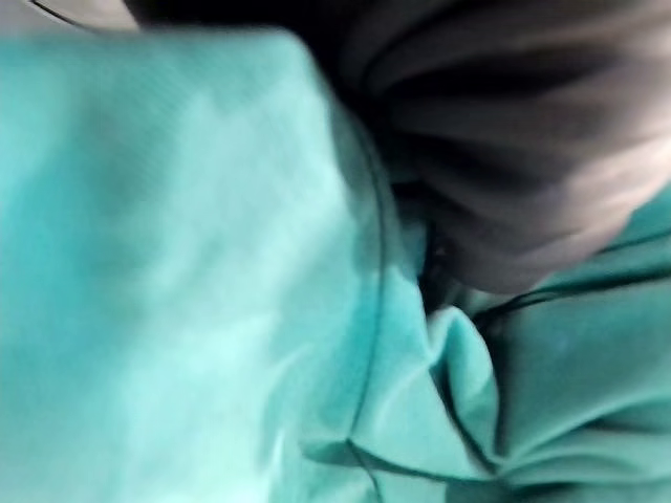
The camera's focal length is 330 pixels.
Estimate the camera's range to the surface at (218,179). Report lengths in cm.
7.5 cm

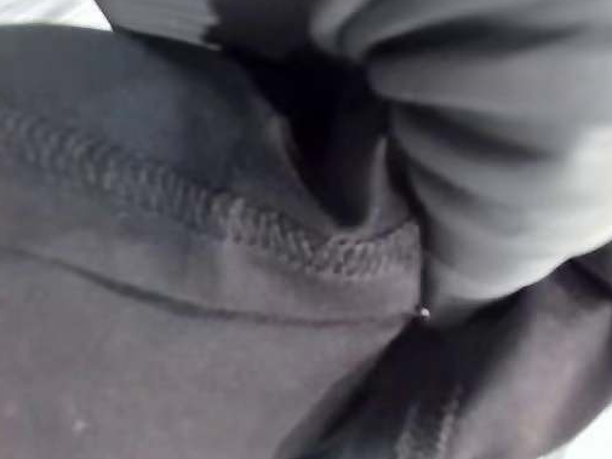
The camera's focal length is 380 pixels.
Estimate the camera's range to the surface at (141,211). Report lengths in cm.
7.3 cm

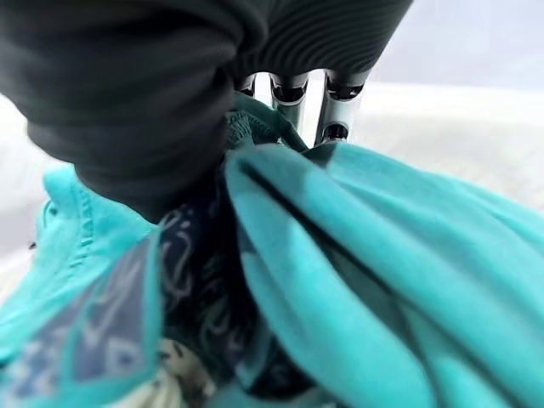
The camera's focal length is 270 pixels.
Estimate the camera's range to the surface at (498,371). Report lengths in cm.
5.3 cm

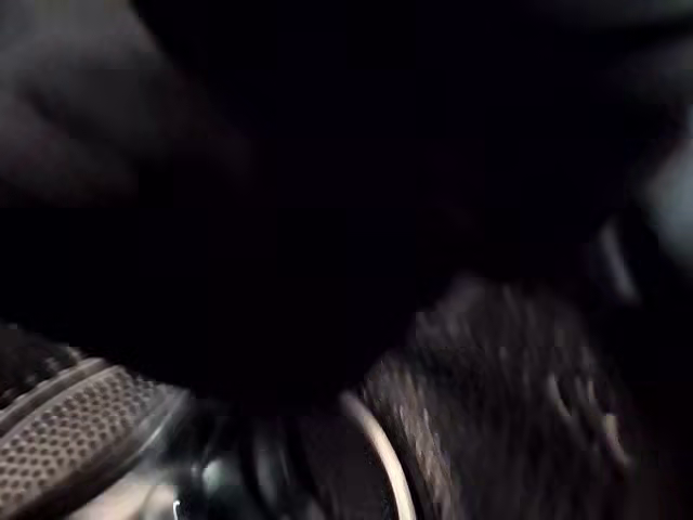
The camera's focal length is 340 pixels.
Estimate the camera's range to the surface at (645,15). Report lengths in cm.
7.7 cm

